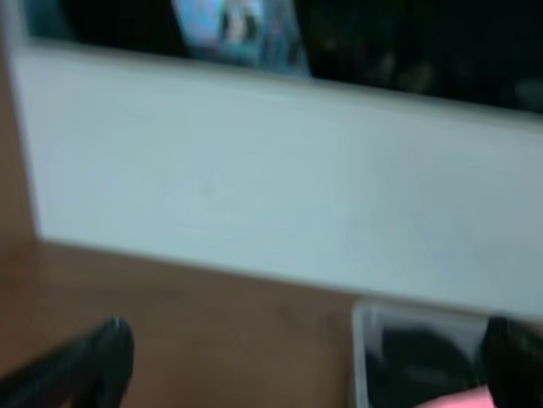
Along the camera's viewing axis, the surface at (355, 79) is 62 centimeters out.
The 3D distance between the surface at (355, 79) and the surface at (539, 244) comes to 46 centimeters.
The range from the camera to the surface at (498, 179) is 62 centimeters.
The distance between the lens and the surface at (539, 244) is 65 centimeters.
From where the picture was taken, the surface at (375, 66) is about 60 centimeters away.
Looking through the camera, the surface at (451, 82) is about 59 centimeters away.
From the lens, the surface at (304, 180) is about 66 centimeters away.
